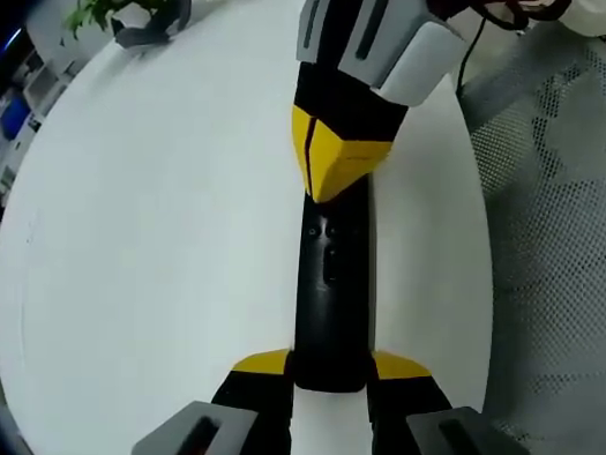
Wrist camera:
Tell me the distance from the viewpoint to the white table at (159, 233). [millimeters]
~161 millimeters
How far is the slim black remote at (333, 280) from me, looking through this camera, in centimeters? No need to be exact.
~12 centimeters
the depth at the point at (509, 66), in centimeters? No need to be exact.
~11 centimeters
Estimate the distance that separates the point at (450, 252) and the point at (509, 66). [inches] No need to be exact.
~7 inches
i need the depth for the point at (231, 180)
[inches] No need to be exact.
~7 inches
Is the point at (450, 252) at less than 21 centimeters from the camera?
Yes
